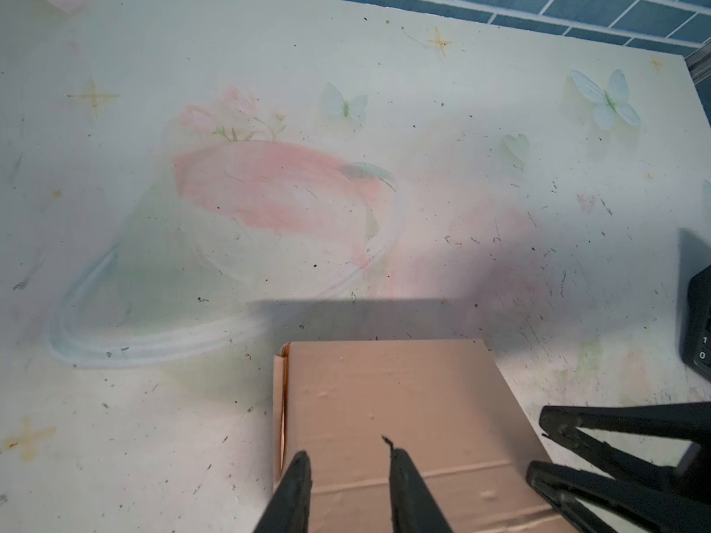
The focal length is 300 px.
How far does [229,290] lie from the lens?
0.22 m

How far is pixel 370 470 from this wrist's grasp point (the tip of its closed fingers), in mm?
57

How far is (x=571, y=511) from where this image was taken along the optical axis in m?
0.13

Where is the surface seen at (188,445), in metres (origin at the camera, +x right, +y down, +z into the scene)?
(-0.110, 0.110, 0.186)

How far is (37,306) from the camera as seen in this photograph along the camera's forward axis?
18.3cm

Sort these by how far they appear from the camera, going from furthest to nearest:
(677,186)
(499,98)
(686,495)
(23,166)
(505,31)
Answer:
(677,186), (505,31), (499,98), (23,166), (686,495)

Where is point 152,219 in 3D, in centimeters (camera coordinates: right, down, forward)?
(-14.8, -3.1, 21.7)

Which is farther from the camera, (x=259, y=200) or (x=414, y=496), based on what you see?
(x=259, y=200)

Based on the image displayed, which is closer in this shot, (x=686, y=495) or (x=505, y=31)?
(x=686, y=495)

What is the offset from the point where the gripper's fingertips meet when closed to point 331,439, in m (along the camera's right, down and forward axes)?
(-0.009, 0.023, 0.053)

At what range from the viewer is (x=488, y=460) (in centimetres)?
15.2

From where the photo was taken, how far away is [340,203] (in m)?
0.27

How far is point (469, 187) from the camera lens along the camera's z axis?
1.030ft

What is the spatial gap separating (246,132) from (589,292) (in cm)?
37.4

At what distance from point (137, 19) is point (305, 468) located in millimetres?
340

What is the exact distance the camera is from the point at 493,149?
0.34 m

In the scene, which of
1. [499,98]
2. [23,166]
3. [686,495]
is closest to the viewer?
[686,495]

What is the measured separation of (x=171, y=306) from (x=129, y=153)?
0.11m

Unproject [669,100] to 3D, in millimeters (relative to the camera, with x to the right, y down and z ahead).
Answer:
(457, -224, 470)

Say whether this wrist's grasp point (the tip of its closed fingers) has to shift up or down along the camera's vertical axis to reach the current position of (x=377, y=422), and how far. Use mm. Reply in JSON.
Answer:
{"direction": "down", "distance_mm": 20}

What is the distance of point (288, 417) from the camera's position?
14.8cm

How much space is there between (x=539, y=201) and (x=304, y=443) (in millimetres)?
334

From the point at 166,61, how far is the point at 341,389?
27.9 centimetres

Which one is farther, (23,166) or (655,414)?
(23,166)

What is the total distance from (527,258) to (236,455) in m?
0.31

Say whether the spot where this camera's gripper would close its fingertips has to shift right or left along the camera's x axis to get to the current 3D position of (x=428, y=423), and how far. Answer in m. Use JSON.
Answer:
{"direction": "right", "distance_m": 0.043}

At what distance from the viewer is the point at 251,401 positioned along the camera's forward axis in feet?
0.67
